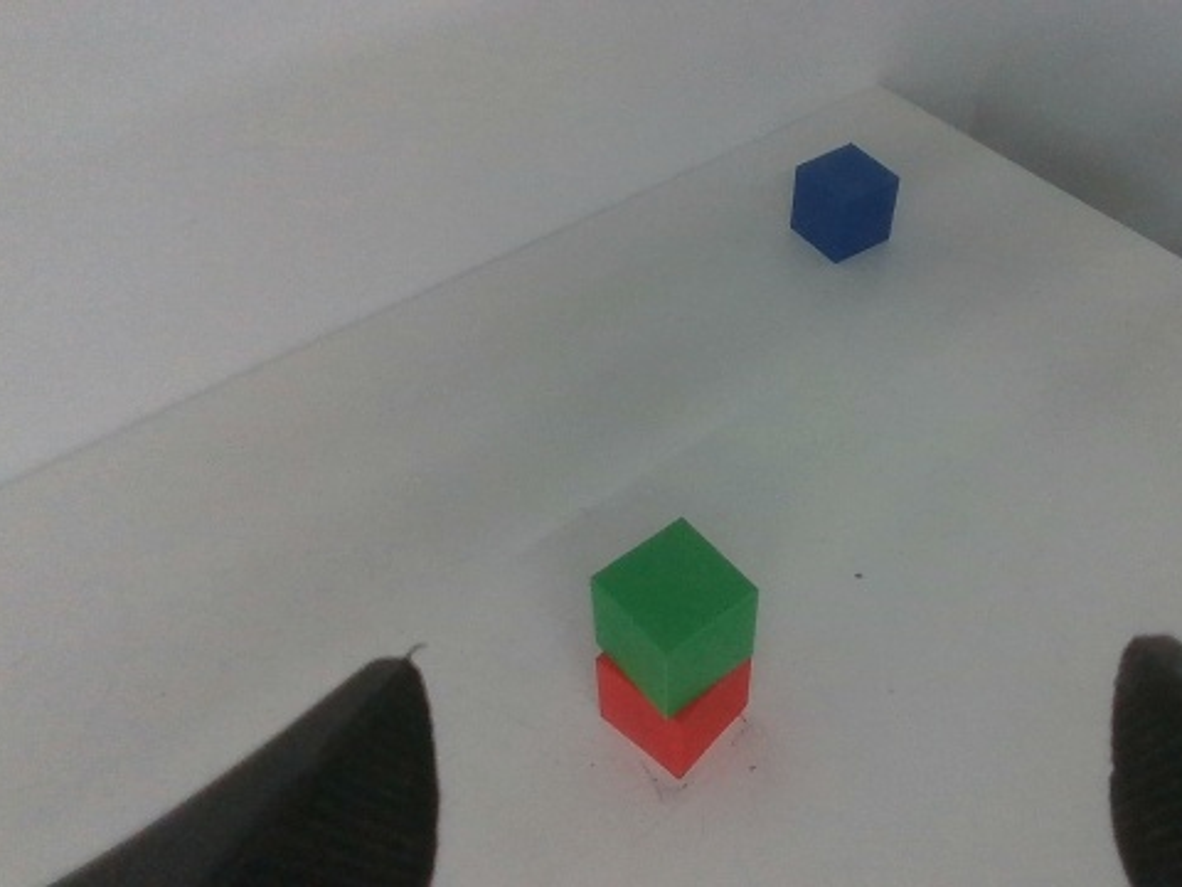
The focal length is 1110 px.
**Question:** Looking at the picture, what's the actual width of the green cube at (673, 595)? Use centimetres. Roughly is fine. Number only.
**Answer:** 7

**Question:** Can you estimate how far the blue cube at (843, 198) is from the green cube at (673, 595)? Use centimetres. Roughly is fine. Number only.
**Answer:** 37

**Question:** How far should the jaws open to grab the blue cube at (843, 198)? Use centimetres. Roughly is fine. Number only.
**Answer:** 8

